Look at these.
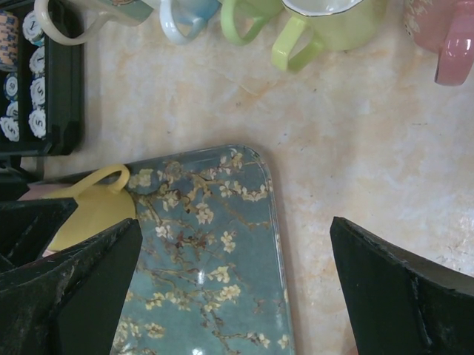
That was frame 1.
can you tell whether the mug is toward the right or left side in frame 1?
right
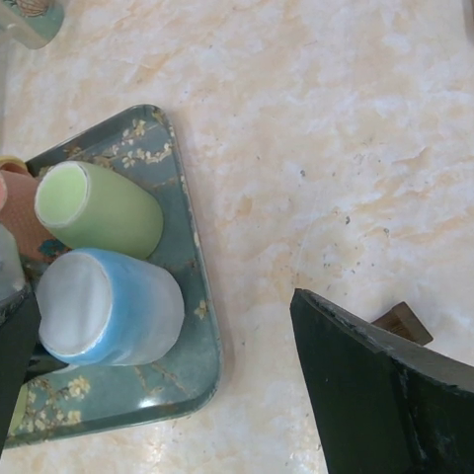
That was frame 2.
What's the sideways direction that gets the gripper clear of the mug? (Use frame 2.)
right
